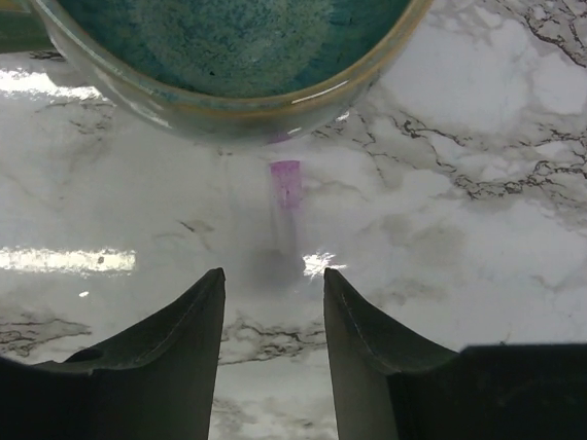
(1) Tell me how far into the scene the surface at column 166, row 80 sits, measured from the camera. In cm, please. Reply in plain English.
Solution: The surface at column 166, row 80 appears at a camera distance of 14.5 cm.
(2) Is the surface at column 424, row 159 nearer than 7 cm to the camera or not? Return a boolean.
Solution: false
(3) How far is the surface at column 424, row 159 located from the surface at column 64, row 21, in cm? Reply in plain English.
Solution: The distance from the surface at column 424, row 159 to the surface at column 64, row 21 is 15.0 cm.
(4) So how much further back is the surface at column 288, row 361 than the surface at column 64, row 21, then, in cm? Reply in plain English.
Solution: The depth gap between the surface at column 64, row 21 and the farther surface at column 288, row 361 is 12.1 cm.
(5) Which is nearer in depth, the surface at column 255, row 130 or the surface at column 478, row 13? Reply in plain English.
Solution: In the depth comparison of the surface at column 255, row 130 and the surface at column 478, row 13, the closer one is the surface at column 255, row 130.
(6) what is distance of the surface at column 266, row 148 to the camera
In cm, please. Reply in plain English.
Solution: Relative to the camera, the surface at column 266, row 148 sits at a depth of 17.2 cm.
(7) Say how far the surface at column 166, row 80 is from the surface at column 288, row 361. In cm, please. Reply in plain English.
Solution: The surface at column 166, row 80 and the surface at column 288, row 361 sit about 13.7 cm from each other.
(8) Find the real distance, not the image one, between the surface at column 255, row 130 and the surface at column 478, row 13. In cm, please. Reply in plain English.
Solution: Going straight from the surface at column 255, row 130 to the surface at column 478, row 13 covers 13.5 cm.
